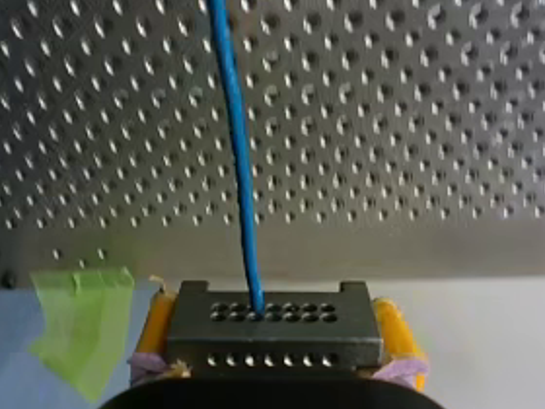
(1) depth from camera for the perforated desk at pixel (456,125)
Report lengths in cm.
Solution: 33.4 centimetres.
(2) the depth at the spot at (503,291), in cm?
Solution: Its depth is about 72.7 centimetres.
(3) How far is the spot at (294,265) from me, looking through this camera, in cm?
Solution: I'd say 41.3 centimetres.
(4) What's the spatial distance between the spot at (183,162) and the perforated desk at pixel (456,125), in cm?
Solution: Best guess: 15.8 centimetres.
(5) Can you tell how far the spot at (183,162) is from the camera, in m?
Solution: Roughly 0.347 metres.
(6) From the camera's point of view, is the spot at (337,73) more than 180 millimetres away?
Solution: yes
